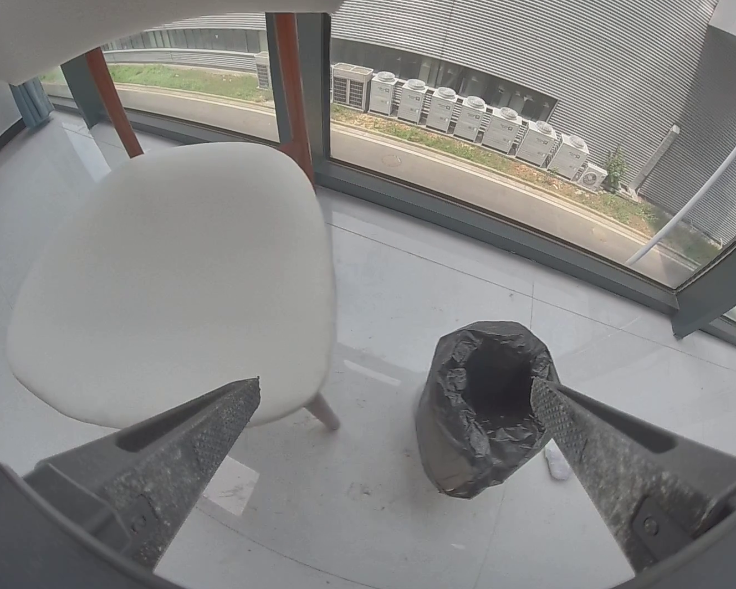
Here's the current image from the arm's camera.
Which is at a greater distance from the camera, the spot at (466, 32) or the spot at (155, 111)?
The spot at (155, 111).

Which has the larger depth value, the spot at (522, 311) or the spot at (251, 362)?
The spot at (522, 311).

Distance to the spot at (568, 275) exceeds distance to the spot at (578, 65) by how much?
42.1 cm.

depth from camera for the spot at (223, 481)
51.6 cm.

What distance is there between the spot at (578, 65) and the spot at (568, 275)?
62.7 cm.

